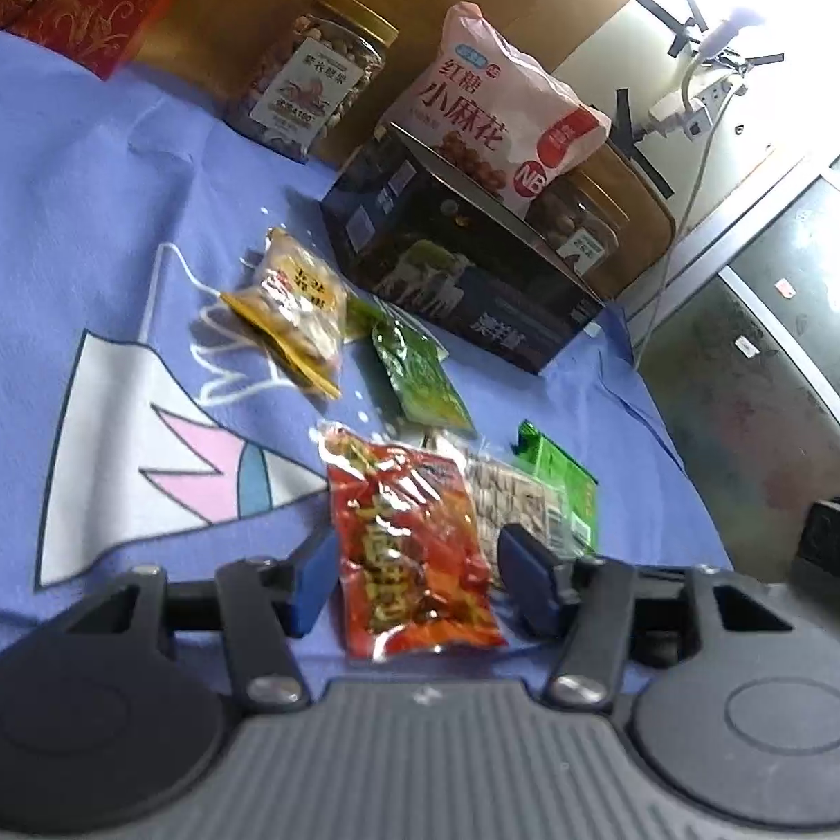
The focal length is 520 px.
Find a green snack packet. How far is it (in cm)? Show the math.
Position in the image: (542, 457)
Edge pixels: (522, 422), (597, 525)
Size in the image = sqrt((597 - 522)**2 + (525 - 422)**2) = 127 px
Real size ~ 7.8 cm
Distance = focal length * real size / size in the image = 520 * 7.8 / 127 = 31.9 cm
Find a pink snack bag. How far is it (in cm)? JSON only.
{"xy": [484, 104], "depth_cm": 45.1}
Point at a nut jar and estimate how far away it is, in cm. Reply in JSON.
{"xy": [308, 79], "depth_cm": 36.1}
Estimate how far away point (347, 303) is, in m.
0.260
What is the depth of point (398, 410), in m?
0.251
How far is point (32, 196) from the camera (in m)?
0.155
